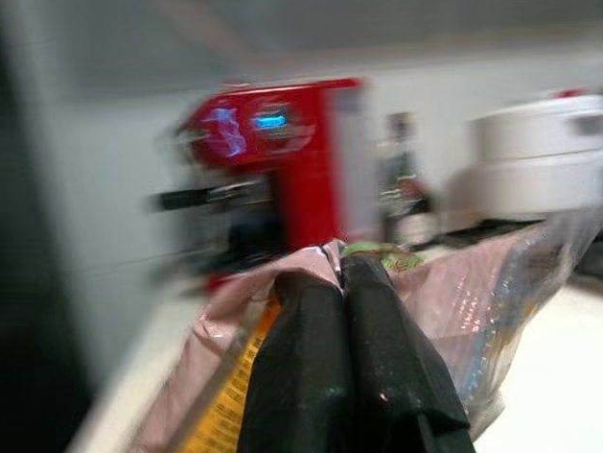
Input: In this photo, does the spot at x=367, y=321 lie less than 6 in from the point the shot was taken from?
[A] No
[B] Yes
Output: B
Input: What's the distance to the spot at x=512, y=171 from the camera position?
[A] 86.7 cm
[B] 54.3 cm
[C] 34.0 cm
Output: B
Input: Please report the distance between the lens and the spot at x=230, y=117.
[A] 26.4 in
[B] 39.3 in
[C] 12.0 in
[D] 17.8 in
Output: D
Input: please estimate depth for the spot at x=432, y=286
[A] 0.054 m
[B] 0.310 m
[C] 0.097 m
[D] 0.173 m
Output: C
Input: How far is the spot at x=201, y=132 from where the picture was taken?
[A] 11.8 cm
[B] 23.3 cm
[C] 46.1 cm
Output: C
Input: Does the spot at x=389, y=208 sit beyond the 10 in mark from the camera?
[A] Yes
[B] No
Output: A
